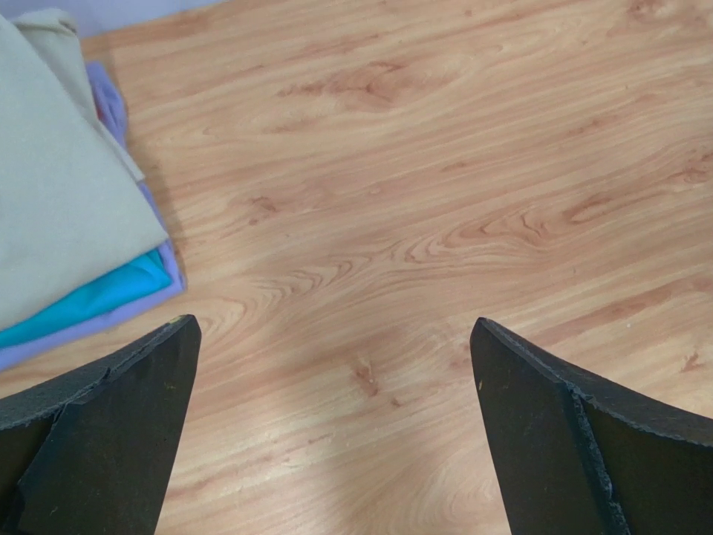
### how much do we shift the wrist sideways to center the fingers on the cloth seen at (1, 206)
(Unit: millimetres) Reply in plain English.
The left/right displacement of the cloth seen at (1, 206) relative to the tool tip is 242 mm to the left.

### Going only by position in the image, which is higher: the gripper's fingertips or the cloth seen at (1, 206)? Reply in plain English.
The cloth seen at (1, 206) is higher in the image.

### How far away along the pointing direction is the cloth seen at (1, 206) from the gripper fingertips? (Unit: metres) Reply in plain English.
Along the gripper's pointing direction, the cloth seen at (1, 206) lies ahead of the fingertips by 0.173 m.

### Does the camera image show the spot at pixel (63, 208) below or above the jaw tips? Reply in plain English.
In the camera image, the spot at pixel (63, 208) is above the jaw tips.

